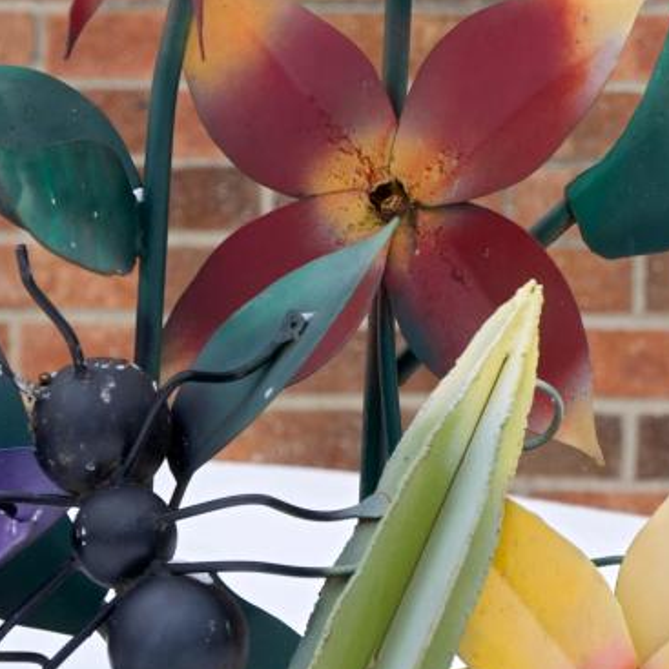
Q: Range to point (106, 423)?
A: 132.4 centimetres
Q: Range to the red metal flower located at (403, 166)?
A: 150.0 centimetres
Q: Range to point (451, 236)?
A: 149.4 centimetres
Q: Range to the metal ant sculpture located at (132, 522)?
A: 132.4 centimetres
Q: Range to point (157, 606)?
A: 130.9 centimetres
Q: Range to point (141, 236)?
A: 149.8 centimetres
